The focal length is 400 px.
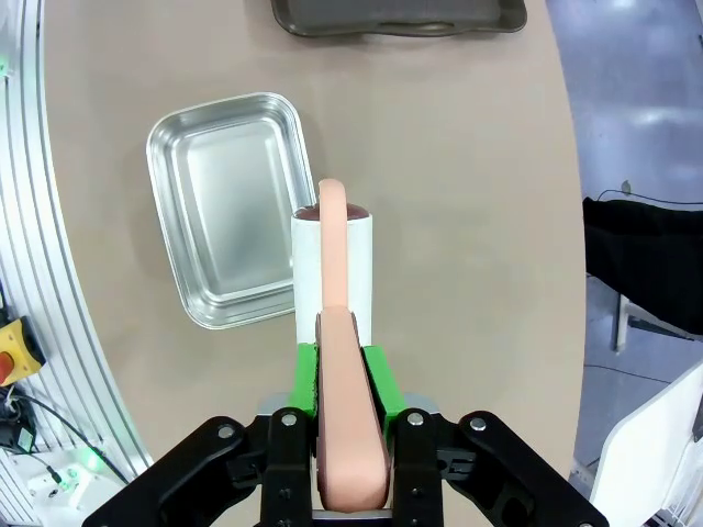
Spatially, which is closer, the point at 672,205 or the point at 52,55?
the point at 52,55

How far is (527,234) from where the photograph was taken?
0.442m

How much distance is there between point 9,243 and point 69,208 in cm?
24.0

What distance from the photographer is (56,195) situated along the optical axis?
0.430 meters

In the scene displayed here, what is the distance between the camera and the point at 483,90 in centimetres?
39.5

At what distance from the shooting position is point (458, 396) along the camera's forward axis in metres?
0.463

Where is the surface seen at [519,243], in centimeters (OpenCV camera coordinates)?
(19.5, -3.3, 44.1)

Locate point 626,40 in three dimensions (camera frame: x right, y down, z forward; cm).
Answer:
(129.7, -109.4, 133.5)

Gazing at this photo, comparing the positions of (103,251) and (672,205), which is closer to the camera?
(103,251)

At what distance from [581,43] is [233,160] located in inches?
64.60

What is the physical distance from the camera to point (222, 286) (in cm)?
36.9

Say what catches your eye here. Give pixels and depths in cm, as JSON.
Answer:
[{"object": "pan", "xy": [225, 210], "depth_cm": 35.8}, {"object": "roll", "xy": [332, 265], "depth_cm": 17.0}]

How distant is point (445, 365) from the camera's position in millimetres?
448

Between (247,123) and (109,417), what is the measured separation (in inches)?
18.93

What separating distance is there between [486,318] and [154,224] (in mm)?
373

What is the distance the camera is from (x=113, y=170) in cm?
32.4

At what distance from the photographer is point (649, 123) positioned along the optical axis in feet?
4.709

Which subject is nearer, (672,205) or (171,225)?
(171,225)
